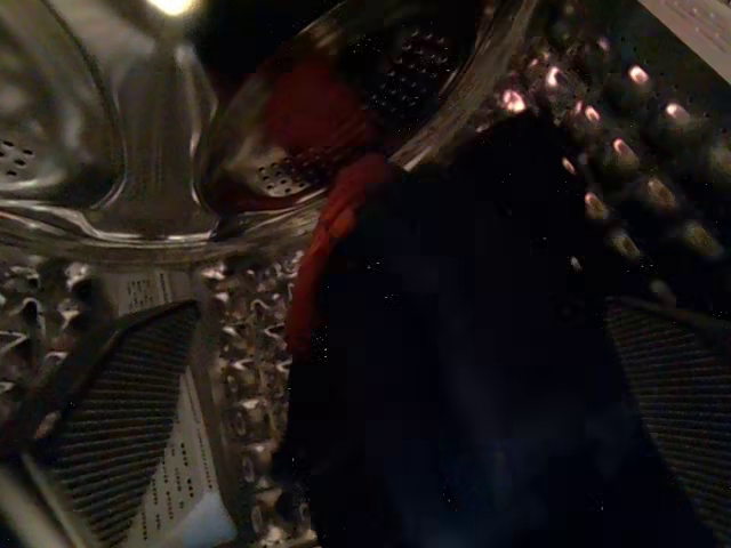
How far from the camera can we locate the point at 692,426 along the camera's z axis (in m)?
0.08

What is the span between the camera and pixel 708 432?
73 millimetres

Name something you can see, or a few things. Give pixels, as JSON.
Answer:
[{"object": "steel drum", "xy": [103, 147]}]
